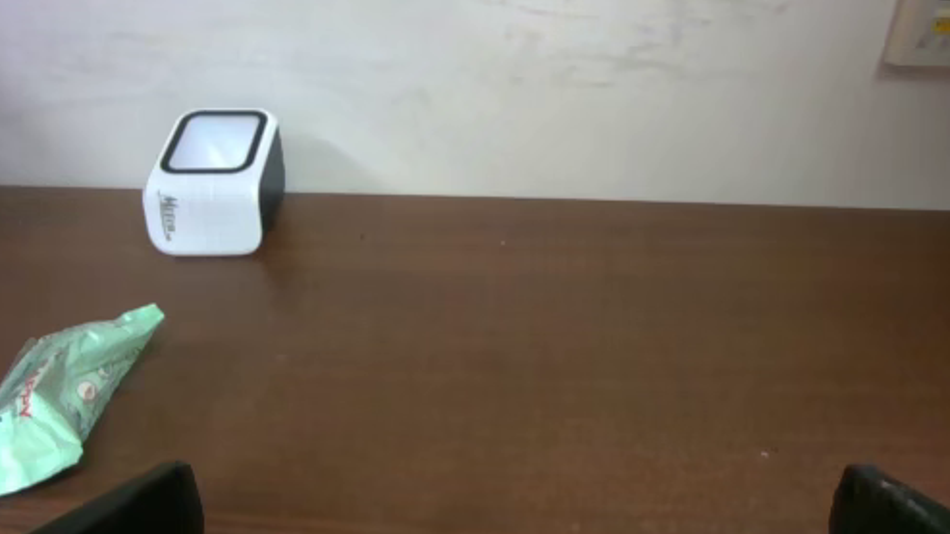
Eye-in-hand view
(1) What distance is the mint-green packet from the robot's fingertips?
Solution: The gap is 30.5 cm.
